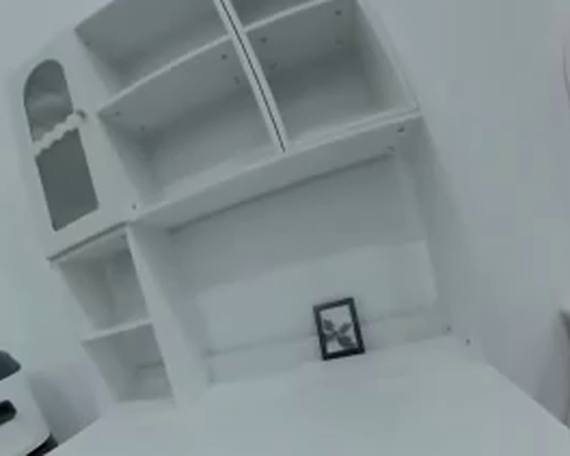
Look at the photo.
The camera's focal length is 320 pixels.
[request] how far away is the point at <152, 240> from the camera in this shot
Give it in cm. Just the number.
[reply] 88.5
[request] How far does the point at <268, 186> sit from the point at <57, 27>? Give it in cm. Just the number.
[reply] 119.8
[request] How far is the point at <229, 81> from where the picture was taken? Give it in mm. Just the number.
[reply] 969
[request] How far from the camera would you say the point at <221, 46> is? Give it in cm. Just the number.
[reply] 81.2
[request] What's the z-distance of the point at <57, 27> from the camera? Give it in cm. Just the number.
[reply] 116.5
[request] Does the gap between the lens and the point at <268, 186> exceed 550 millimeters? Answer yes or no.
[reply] yes
